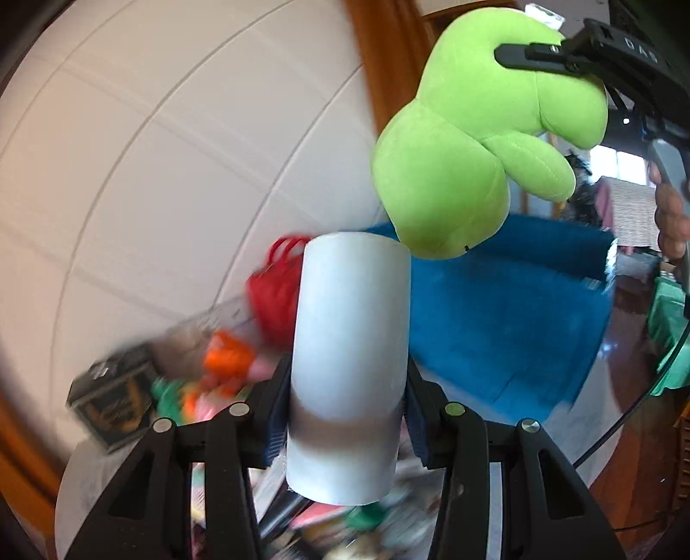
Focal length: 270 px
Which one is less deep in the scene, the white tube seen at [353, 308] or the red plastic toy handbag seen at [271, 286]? white tube
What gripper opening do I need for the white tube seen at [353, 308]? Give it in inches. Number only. 1.7
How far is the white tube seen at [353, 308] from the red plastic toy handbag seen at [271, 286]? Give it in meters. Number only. 0.550
